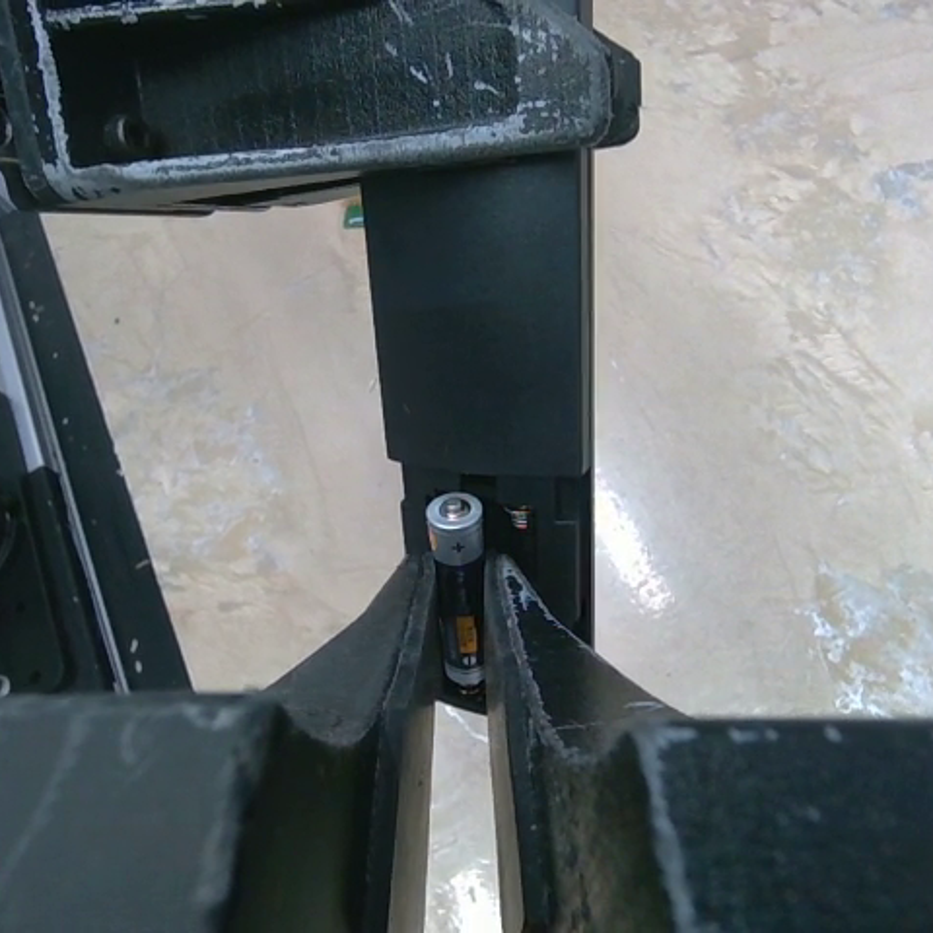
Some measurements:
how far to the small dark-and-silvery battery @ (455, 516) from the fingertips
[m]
0.020 meters
